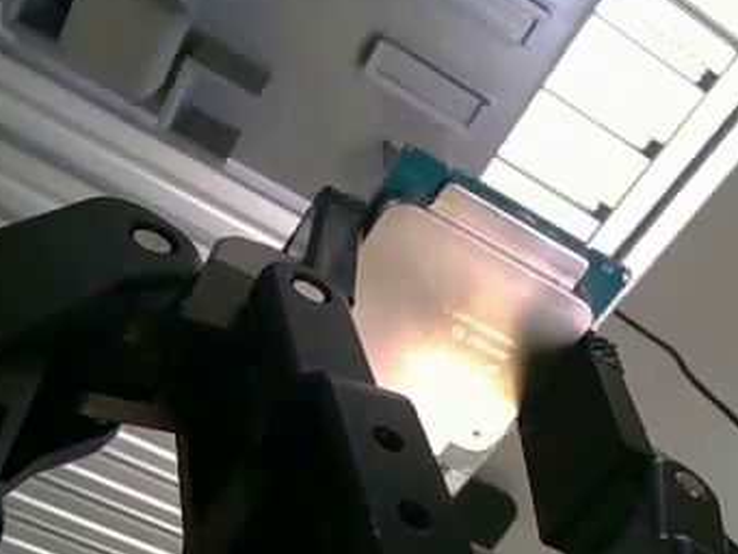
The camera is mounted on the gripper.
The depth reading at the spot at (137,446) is 51.4 cm.
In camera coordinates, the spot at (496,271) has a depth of 13.9 cm.
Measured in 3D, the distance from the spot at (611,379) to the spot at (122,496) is 45.6 cm.
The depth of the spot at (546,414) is 14.7 cm.
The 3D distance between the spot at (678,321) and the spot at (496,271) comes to 134.0 cm.
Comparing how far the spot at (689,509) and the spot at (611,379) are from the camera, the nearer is the spot at (689,509).
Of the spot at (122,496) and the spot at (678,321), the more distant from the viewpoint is the spot at (678,321).
